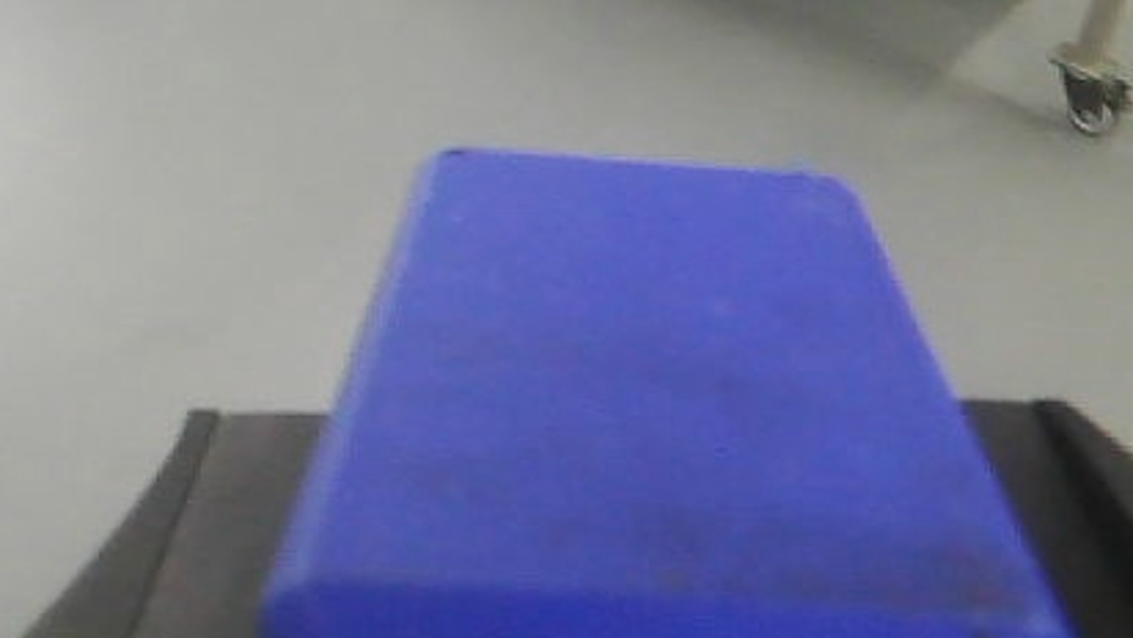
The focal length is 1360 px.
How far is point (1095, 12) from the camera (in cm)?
188.0
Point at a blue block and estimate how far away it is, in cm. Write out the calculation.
Location: (655, 551)
Edges: (301, 493), (999, 493)
Span in the image = 999 - 301 = 698 px
True span ≈ 4.2 cm
Distance = focal length × true span / span in the image = 1360 × 4.2 / 698 = 8.2 cm
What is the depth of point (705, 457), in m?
0.09
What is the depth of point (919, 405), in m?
0.09
